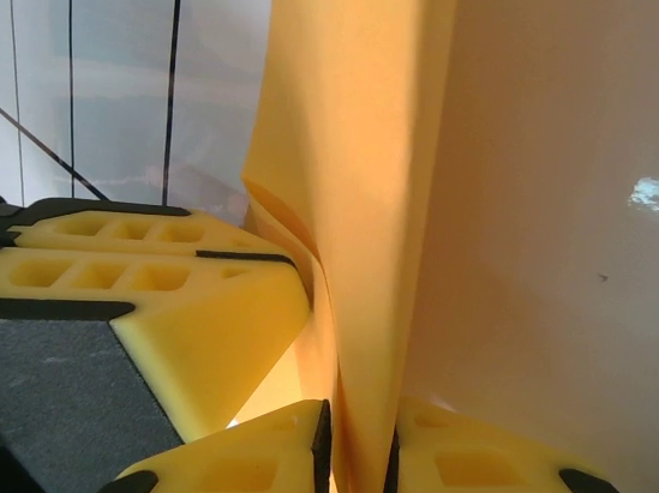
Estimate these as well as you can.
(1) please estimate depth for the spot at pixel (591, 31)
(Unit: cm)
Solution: 7.0 centimetres or so.
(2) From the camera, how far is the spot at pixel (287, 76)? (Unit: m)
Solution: Its depth is about 0.106 metres.
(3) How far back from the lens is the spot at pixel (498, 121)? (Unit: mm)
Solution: Approximately 82 millimetres.
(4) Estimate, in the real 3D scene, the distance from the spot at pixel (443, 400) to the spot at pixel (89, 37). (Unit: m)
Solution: About 0.208 metres apart.
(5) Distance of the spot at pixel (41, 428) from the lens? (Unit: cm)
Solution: Depth: 9.0 centimetres.
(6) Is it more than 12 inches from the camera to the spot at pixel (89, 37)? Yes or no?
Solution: no
